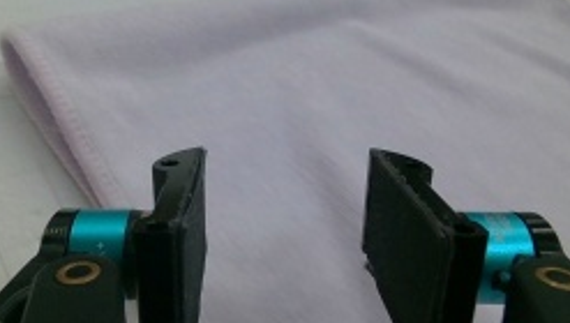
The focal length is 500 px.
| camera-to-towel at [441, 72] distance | 26.0 centimeters |
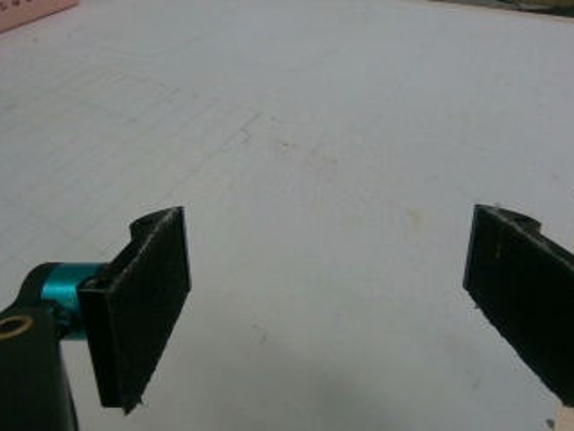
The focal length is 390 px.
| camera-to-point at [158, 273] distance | 8.5 centimeters |
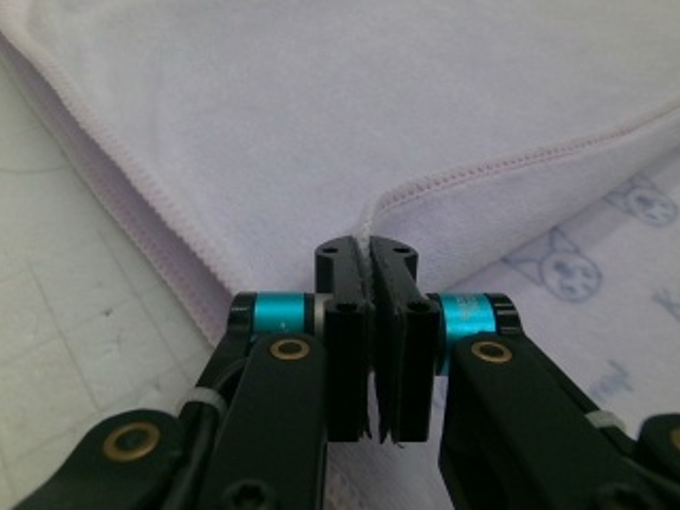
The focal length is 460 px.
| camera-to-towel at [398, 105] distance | 18.6 centimeters |
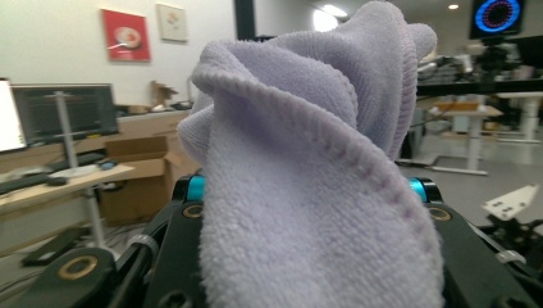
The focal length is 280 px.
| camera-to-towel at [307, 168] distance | 6.9 centimeters |
